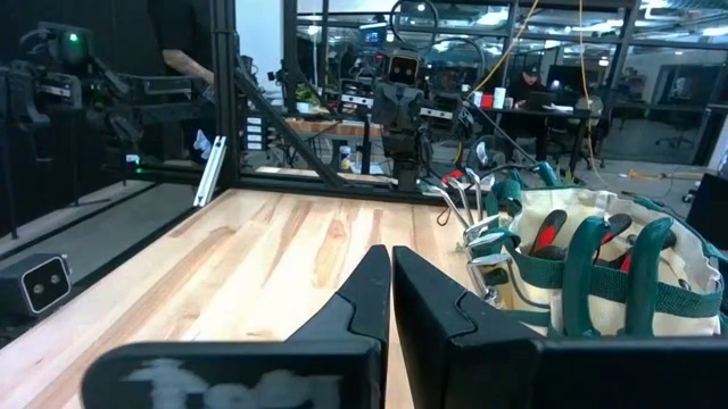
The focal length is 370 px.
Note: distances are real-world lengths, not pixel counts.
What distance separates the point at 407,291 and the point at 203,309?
1.189ft

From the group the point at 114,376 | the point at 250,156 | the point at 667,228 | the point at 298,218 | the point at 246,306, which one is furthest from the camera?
the point at 250,156

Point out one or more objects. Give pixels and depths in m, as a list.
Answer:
- bag [592,273]: 0.175 m

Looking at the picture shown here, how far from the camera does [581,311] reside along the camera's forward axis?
0.17 meters

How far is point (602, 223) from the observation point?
0.17m

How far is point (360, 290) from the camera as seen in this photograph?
0.07 meters

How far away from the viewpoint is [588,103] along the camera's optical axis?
3707mm

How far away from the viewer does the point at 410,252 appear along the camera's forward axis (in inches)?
3.88

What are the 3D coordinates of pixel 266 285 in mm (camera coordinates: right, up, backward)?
(-113, -100, -436)

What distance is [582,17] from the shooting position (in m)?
3.83

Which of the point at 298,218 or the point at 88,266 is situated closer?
the point at 88,266

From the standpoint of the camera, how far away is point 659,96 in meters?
4.01

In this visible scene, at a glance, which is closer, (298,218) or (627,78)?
(298,218)

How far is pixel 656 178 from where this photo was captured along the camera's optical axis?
12.648ft

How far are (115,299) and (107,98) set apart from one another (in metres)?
0.46

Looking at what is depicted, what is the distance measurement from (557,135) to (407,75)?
12.614 feet

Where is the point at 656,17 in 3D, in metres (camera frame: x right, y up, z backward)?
(3.083, 1.918, -3.801)

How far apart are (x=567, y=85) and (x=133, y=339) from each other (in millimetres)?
4485
